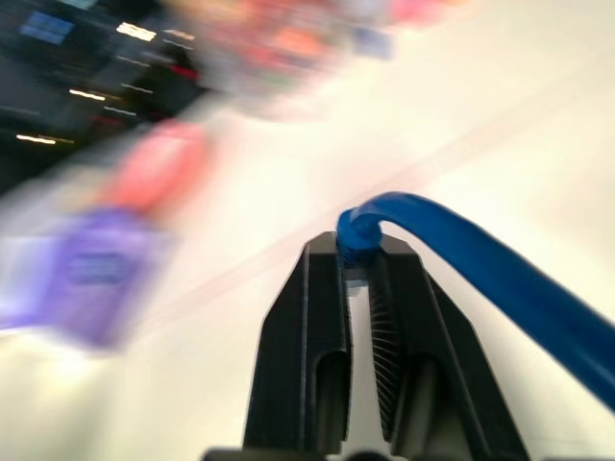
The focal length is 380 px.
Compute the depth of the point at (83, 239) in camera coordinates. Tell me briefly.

The depth of the point at (83, 239) is 31.4 cm.

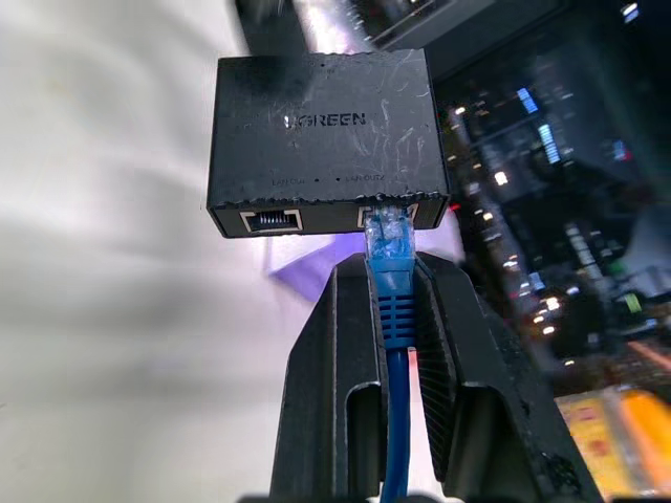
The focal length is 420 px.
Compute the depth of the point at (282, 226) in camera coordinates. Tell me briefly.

The depth of the point at (282, 226) is 10.6 cm.

